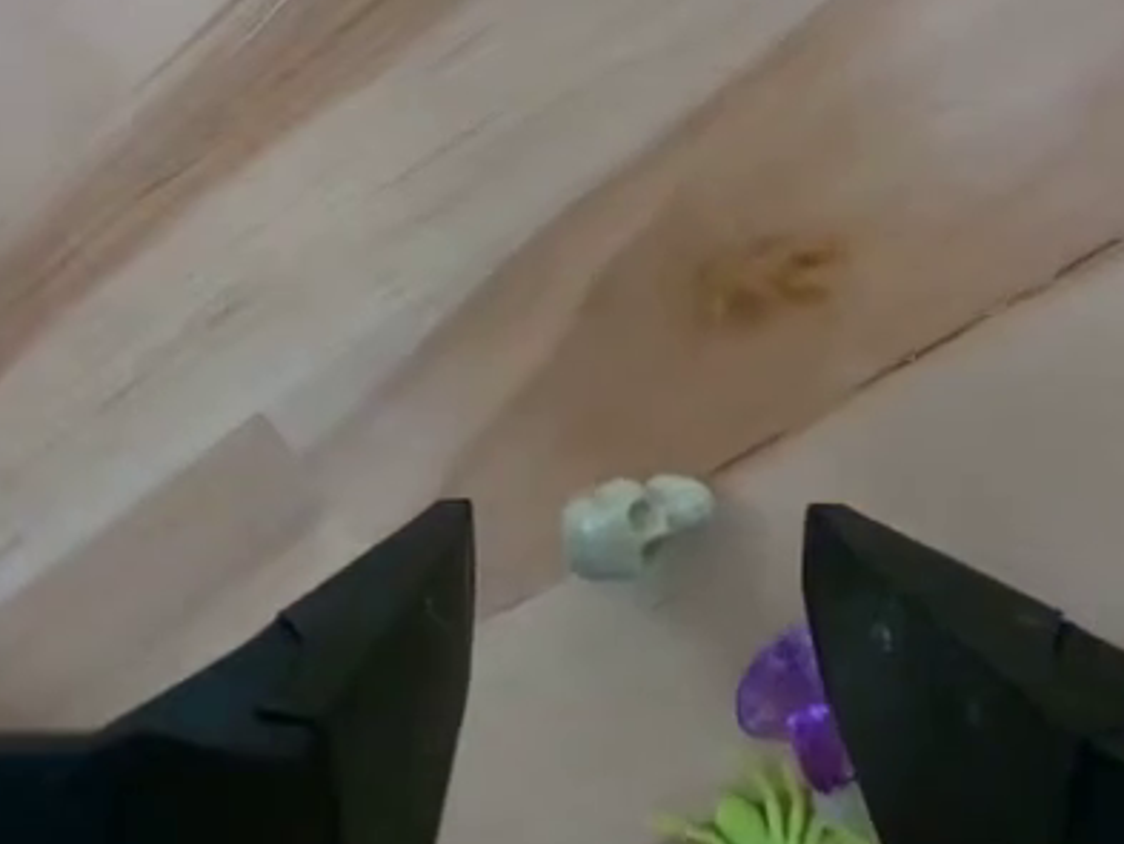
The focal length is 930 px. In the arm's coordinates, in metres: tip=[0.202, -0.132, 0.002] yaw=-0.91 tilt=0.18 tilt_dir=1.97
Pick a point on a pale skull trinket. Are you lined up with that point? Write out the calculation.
Pale skull trinket: pixel (636, 524)
Spot straight below the gripper: (652, 495)
Gap right in the image ~ -0.002 m
Gap up in the image ~ -0.005 m
Image right, in the arm's axes = (cos(yaw), sin(yaw)) = (cos(-0.91), sin(-0.91)) = (0.614, -0.790)
Image up, in the arm's axes = (-sin(yaw), cos(yaw)) = (0.790, 0.614)
Move = gap right * image right + gap up * image up = -0.002 * (0.614, -0.790) + (-0.005) * (0.790, 0.614) = (-0.005, -0.001) m
Goal = tip + move = (0.202, -0.132) + (-0.005, -0.001) = (0.197, -0.133) m
Length of the move = sqrt((-0.005)**2 + (-0.001)**2) = 0.005 m
Lined up (within 0.02 m)? 0.005 < 0.02, so yes
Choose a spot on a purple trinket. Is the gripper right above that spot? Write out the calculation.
Purple trinket: pixel (787, 693)
Spot straight below the gripper: (652, 495)
Gap right in the image ~ 0.020 m
Gap up in the image ~ -0.028 m
Image right, in the arm's axes = (cos(yaw), sin(yaw)) = (cos(-0.91), sin(-0.91)) = (0.614, -0.790)
Image up, in the arm's axes = (-sin(yaw), cos(yaw)) = (0.790, 0.614)
Move = gap right * image right + gap up * image up = 0.020 * (0.614, -0.790) + (-0.028) * (0.790, 0.614) = (-0.010, -0.033) m
Goal = tip + move = (0.202, -0.132) + (-0.010, -0.033) = (0.192, -0.165) m
Length of the move = sqrt((-0.010)**2 + (-0.033)**2) = 0.034 m
Lined up (within 0.02 m)? 0.034 >= 0.02, so no
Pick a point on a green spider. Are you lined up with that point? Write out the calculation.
Green spider: pixel (767, 842)
Spot straight below the gripper: (652, 495)
Gap right in the image ~ 0.019 m
Gap up in the image ~ -0.054 m
Image right, in the arm's axes = (cos(yaw), sin(yaw)) = (cos(-0.91), sin(-0.91)) = (0.614, -0.790)
Image up, in the arm's axes = (-sin(yaw), cos(yaw)) = (0.790, 0.614)
Move = gap right * image right + gap up * image up = 0.019 * (0.614, -0.790) + (-0.054) * (0.790, 0.614) = (-0.031, -0.048) m
Goal = tip + move = (0.202, -0.132) + (-0.031, -0.048) = (0.171, -0.180) m
Length of the move = sqrt((-0.031)**2 + (-0.048)**2) = 0.057 m
Lined up (within 0.02 m)? 0.057 >= 0.02, so no
